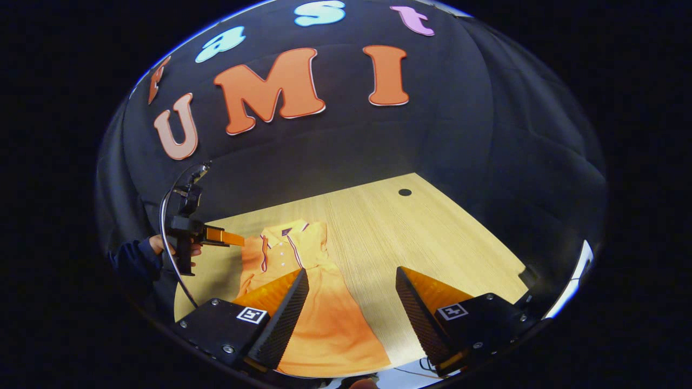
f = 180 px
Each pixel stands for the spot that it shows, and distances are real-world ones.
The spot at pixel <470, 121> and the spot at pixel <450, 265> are 59 cm apart.
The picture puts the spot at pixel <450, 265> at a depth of 33 cm.
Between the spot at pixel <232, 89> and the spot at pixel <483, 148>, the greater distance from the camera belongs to the spot at pixel <483, 148>.
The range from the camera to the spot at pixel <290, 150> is 57 cm.
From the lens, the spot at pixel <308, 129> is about 53 cm away.
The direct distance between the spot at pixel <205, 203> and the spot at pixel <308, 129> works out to 59 cm.
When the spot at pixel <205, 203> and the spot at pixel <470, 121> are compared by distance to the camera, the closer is the spot at pixel <470, 121>.
